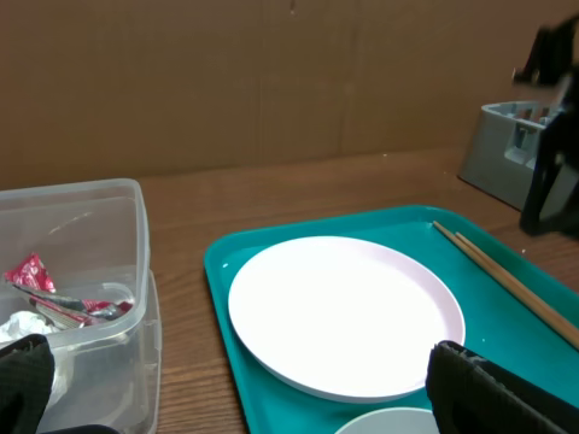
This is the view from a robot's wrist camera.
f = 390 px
Laterally, the tub at (x=97, y=228) lies away from the gripper tips by 129 millimetres to the left.
The left/right gap between the gripper fingers and the wrapper at (x=34, y=277) measures 174 millimetres to the left.
To be level with the tub at (x=97, y=228), the gripper must still advance 239 millimetres.
The range from the camera to the large plate at (x=344, y=314) is 335 millimetres.
The distance from the fingertips to the chopsticks at (x=531, y=301) is 357 millimetres.
